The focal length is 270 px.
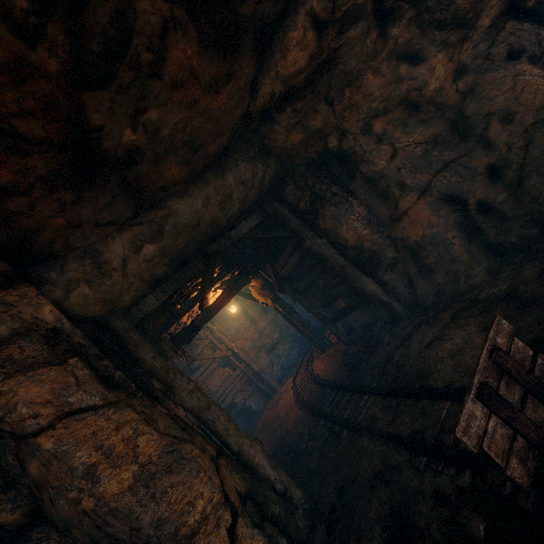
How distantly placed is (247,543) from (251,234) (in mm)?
5637

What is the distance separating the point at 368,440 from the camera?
399cm

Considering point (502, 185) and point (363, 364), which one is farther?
point (363, 364)

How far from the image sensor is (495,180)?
15.8 ft

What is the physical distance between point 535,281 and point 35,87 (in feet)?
19.0

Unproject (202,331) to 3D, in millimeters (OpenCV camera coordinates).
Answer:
(-3289, 2805, 12914)

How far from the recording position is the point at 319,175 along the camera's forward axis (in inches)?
254

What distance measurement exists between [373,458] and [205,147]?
5.09 meters

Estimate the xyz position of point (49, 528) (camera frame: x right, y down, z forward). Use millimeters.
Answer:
(-2769, 3193, 3389)

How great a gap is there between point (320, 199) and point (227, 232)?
2.37 meters

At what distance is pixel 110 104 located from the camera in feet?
9.02

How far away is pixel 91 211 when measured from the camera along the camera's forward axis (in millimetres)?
3570

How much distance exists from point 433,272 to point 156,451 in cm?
567

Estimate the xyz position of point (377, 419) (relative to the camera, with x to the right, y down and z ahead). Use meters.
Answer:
(1.63, 2.27, 4.19)

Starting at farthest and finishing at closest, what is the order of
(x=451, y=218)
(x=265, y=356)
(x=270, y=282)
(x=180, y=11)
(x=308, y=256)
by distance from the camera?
(x=265, y=356) > (x=270, y=282) > (x=308, y=256) > (x=451, y=218) > (x=180, y=11)

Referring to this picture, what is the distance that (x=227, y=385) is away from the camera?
12359 mm

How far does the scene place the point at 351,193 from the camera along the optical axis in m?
6.49

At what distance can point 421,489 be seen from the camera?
277cm

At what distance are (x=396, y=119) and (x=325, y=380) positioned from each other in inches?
255

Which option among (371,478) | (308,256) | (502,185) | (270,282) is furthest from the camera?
(270,282)

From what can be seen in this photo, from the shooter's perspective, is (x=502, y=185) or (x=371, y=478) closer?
(x=371, y=478)

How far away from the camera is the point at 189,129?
3723 mm

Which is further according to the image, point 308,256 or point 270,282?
point 270,282
